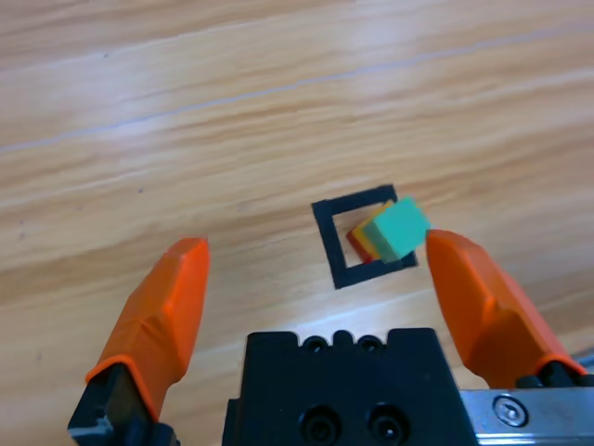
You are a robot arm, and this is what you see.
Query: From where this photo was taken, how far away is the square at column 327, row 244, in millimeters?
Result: ~424 mm
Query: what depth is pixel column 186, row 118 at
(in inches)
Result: ~17.5 in
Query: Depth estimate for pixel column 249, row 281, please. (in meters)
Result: ~0.411 m
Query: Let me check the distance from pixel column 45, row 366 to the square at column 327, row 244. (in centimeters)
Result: ~33.0 cm
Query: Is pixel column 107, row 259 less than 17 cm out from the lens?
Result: no
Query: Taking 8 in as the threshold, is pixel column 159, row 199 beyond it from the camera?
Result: yes
